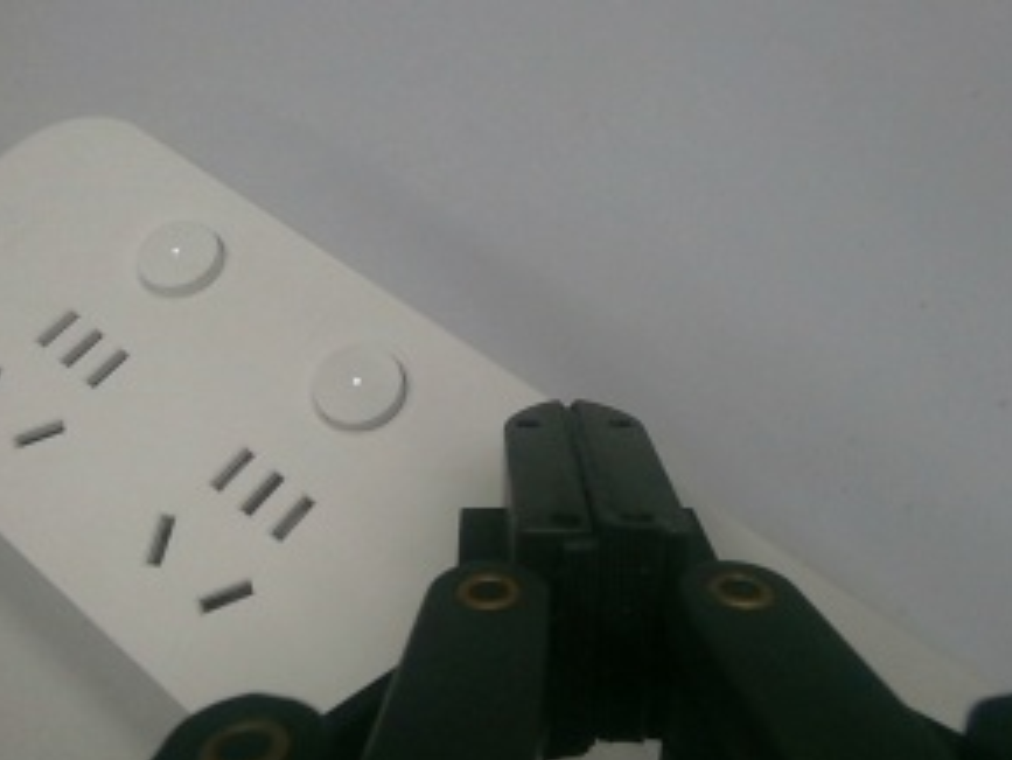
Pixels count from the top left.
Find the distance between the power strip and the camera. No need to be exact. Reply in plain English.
Maybe 12 cm.

